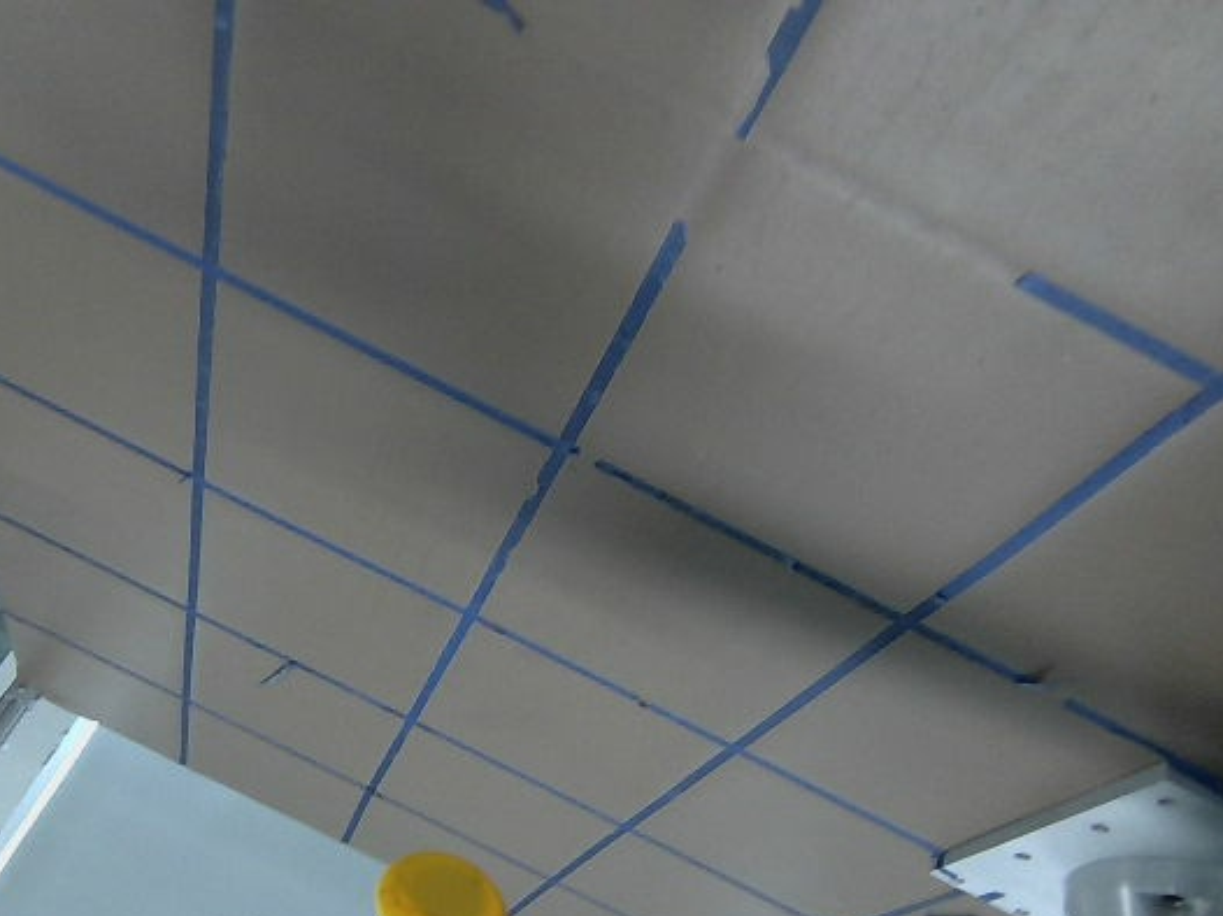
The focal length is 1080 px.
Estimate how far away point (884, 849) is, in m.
0.91
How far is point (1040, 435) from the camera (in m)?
0.53
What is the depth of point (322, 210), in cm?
58.4
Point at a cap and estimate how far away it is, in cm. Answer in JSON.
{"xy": [442, 912], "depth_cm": 38.6}
